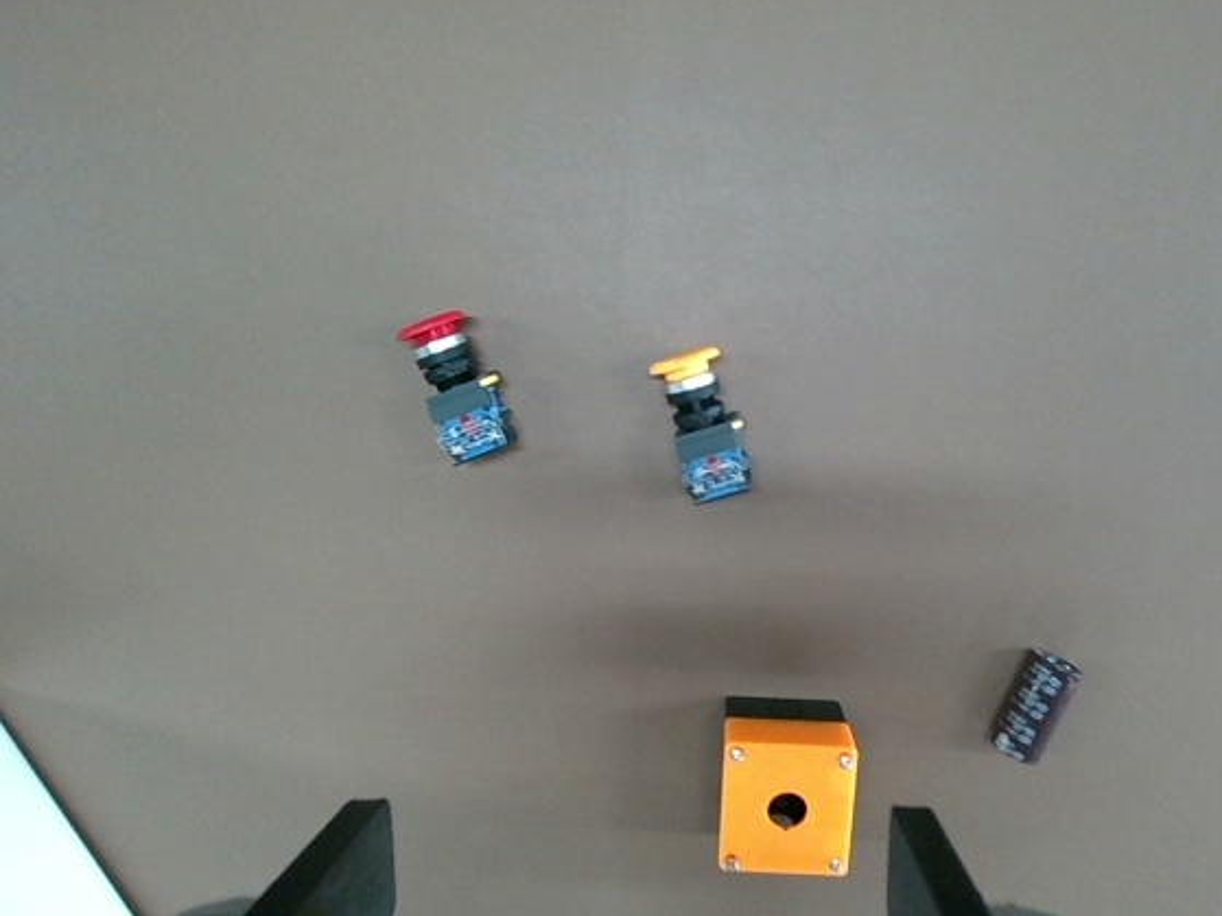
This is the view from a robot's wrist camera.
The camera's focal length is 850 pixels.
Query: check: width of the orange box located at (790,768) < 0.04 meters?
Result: no
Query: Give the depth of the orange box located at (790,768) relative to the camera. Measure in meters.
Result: 0.46 meters
